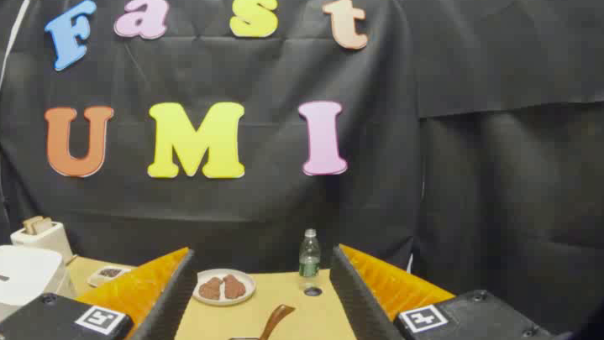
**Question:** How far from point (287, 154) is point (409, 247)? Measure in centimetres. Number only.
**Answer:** 71.8

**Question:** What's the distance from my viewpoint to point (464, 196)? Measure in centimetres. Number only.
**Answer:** 83.8

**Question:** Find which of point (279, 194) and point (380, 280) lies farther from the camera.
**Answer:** point (279, 194)

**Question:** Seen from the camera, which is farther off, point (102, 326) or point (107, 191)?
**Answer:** point (107, 191)

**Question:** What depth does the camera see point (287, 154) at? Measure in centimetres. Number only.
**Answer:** 95.9

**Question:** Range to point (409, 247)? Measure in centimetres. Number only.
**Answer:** 108.5

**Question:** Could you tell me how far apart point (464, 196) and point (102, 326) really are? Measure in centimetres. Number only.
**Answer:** 102.4

